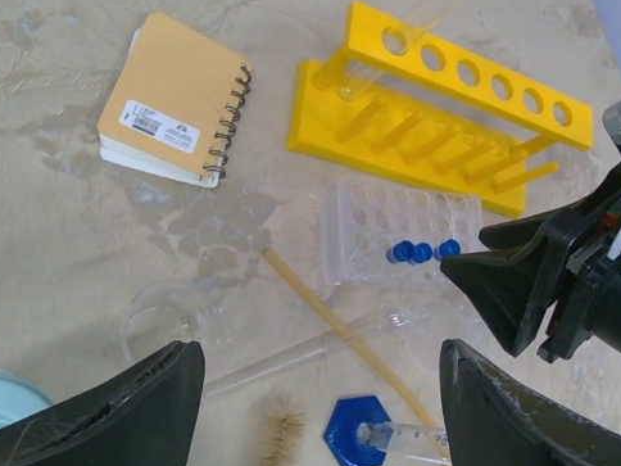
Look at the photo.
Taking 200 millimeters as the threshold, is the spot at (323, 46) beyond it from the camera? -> Yes.
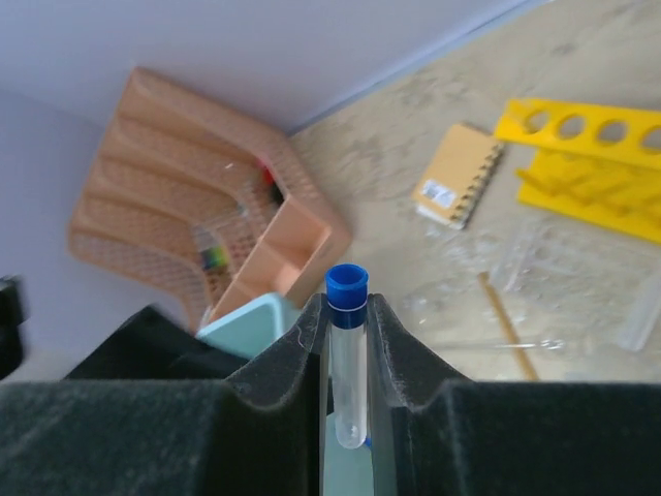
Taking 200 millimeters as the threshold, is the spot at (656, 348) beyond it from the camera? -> Yes.
